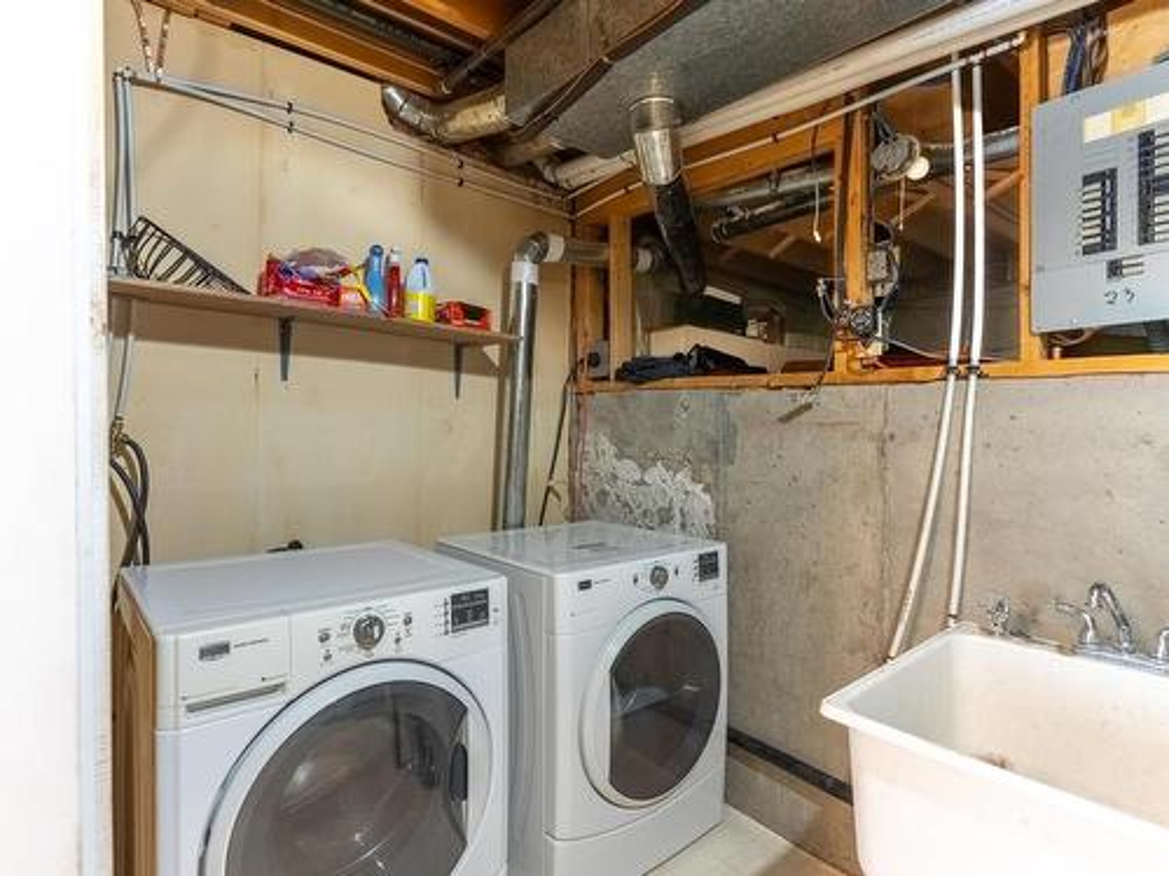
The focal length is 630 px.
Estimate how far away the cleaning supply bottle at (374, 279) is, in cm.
204.1
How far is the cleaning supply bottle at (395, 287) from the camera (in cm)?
210.4
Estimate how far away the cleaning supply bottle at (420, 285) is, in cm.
211.9
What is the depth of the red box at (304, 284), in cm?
186.4
